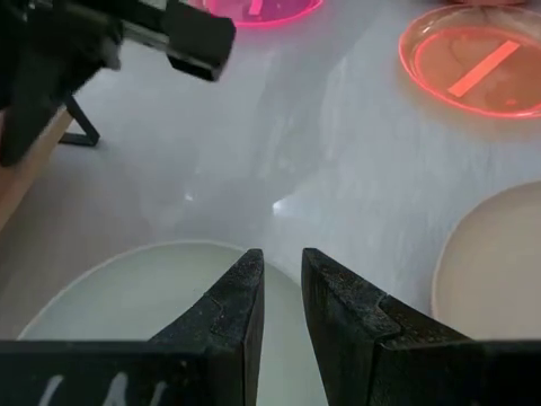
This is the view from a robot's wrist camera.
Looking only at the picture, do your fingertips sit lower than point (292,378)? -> No.
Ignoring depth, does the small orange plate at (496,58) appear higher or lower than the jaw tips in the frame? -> In the frame, the small orange plate at (496,58) appears higher than the jaw tips.
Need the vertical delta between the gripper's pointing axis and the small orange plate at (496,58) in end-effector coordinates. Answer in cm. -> 7.1 centimetres up in the tool frame.
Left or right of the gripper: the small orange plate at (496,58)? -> I'd say right.
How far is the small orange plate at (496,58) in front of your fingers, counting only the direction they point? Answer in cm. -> That'd be 27.2 centimetres.
